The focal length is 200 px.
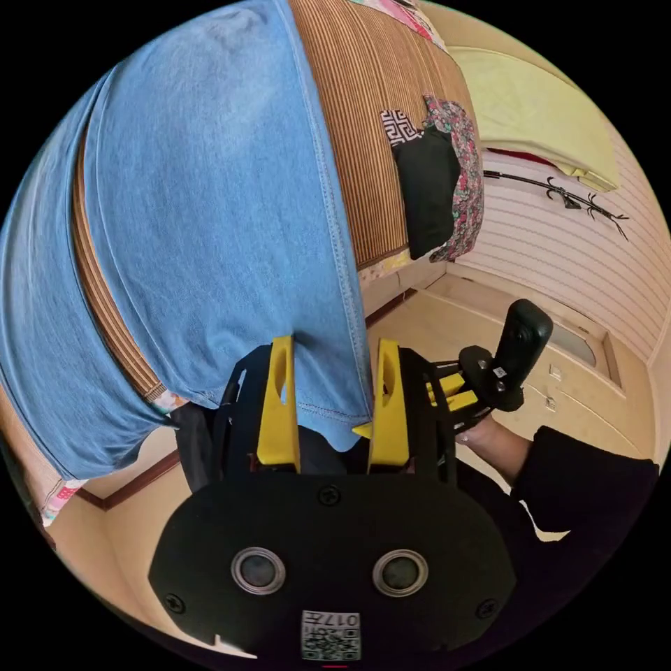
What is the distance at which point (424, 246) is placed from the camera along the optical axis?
0.41m

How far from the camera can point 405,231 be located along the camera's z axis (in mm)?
362
